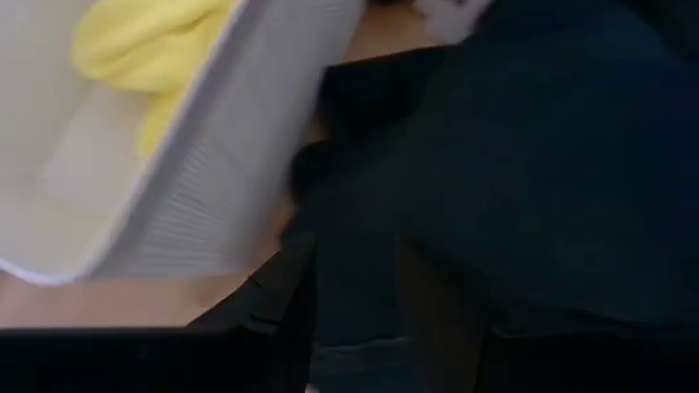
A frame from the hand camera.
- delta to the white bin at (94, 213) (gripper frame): 239 mm left; 104 mm down; 252 mm forward
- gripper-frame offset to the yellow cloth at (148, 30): 152 mm left; 66 mm up; 238 mm forward
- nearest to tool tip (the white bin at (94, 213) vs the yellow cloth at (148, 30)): yellow cloth
